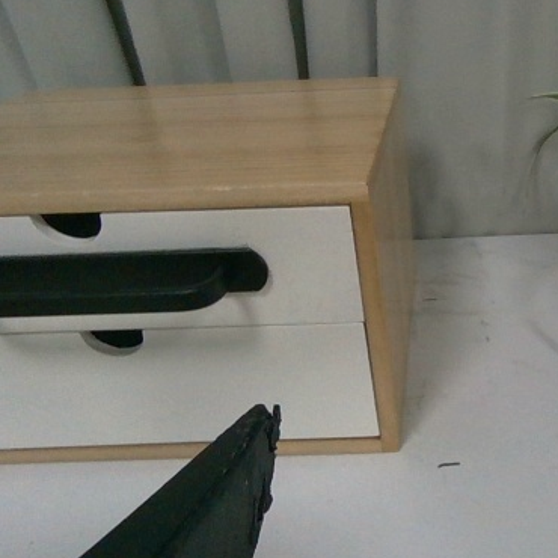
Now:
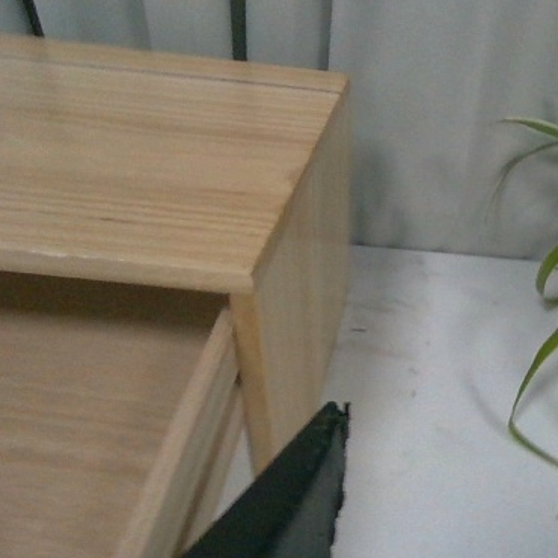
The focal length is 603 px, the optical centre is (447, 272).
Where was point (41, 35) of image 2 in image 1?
[144, 84]
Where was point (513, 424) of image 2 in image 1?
out of view
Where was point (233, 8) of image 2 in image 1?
[297, 39]
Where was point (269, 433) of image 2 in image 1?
[384, 334]
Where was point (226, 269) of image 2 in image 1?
[347, 183]
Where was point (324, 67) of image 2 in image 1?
[377, 76]
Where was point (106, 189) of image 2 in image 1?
[240, 155]
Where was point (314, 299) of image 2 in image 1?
[398, 248]
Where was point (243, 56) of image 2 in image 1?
[308, 78]
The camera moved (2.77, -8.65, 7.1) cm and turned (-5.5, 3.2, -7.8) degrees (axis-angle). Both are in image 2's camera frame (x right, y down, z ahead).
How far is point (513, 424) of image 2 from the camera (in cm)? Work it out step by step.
In image 1: out of view, so can't triangulate
Depth ≈ 46.6 cm
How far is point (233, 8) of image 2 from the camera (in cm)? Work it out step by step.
In image 1: (297, 39)
Lens distortion: small
Corrected for the turn = (297, 39) rotated by (5.5, -3.2, 7.8) degrees = (292, -56)
Disparity in y = -56 - 8 = -64 px
Pixels from centre = -56 - 272 = -328 px
Depth = (focal length × move down - pixels from centre × move ahead) / disparity = (603 × (-8.65) - (-328) × 7.1) / (-64) = (-5215.95 - (-2328.8)) / (-64) = -2887.15 / (-64) = 45.1 cm
